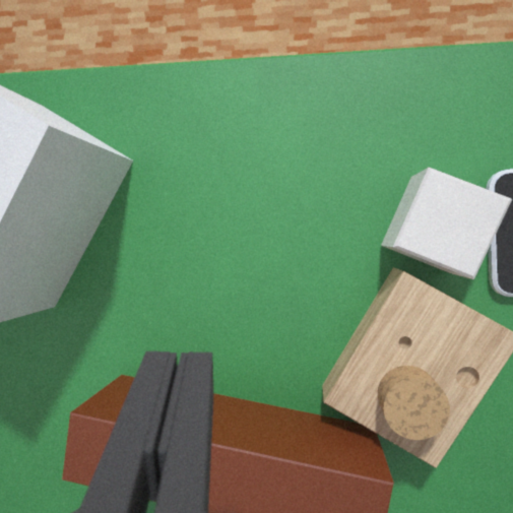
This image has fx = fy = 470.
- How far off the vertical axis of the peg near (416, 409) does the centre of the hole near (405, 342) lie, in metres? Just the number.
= 0.03
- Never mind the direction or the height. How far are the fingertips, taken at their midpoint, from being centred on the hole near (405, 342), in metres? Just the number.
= 0.09
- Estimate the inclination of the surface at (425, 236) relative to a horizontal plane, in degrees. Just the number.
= 0
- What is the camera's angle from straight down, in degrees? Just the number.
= 7
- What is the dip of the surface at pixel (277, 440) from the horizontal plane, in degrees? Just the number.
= 90
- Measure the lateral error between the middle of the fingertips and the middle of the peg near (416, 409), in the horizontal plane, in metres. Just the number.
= 0.10
